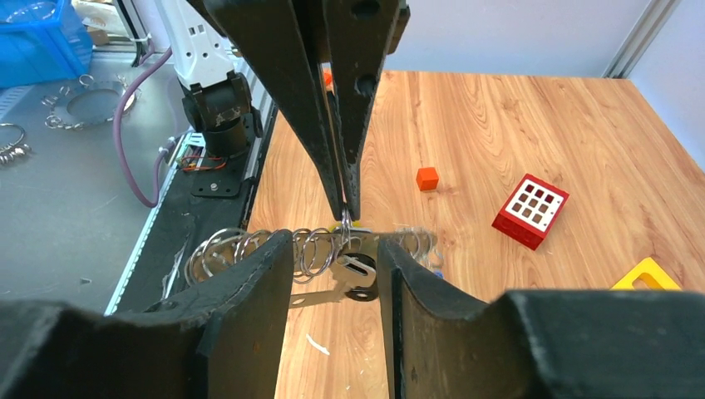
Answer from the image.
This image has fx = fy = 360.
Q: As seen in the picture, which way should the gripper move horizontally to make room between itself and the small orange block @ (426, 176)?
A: Left.
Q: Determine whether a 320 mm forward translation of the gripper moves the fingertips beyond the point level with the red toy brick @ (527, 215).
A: Yes.
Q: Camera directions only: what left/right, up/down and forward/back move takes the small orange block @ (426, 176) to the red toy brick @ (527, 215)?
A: 122 mm right, 55 mm down and 54 mm back.
